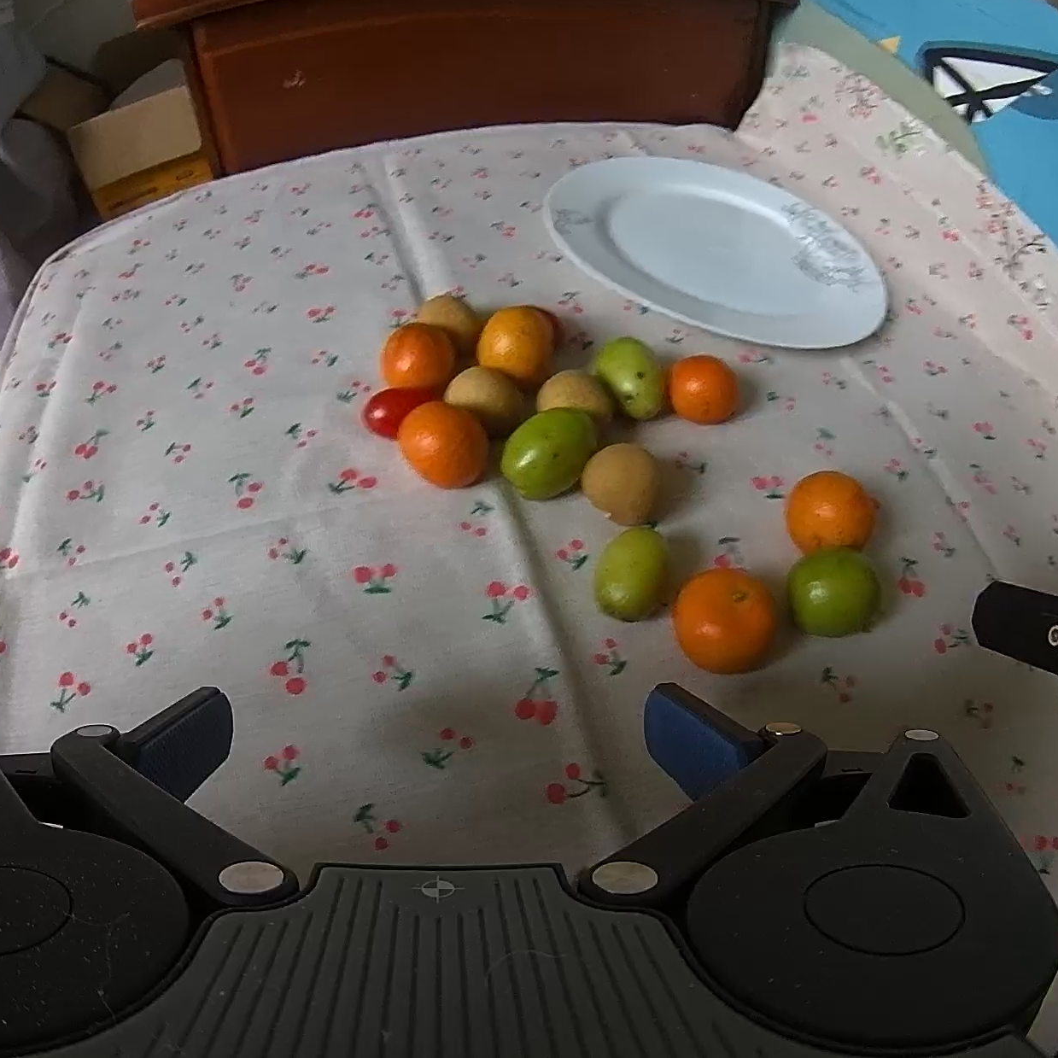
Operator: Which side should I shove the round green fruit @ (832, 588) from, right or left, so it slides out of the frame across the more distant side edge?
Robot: right
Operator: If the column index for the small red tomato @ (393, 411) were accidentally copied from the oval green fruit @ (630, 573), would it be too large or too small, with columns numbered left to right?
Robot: too large
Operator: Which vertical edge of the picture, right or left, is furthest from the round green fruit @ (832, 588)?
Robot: left
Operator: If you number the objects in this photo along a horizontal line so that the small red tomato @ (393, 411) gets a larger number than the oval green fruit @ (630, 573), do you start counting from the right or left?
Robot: right
